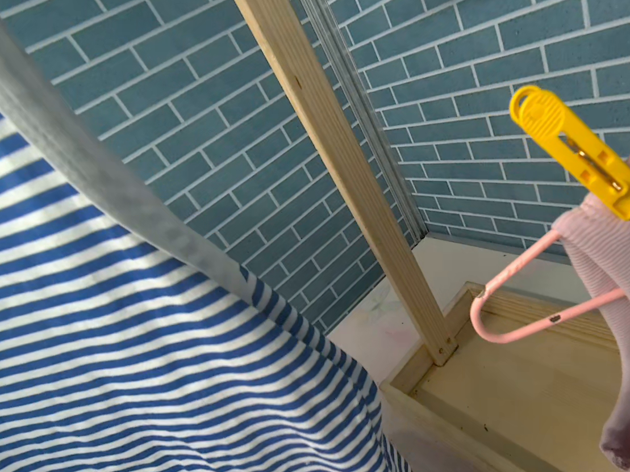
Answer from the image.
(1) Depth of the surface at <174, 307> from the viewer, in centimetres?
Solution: 17.9 cm
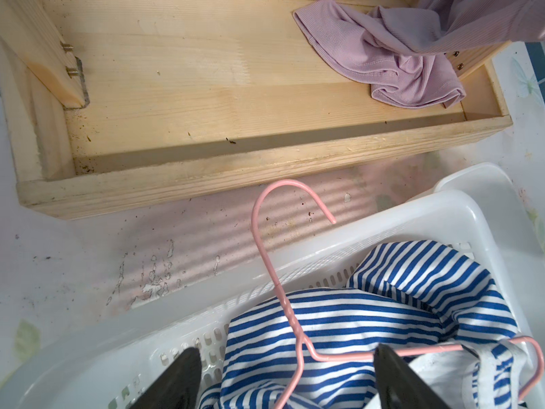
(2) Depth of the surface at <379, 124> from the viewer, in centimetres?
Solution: 31.2 cm
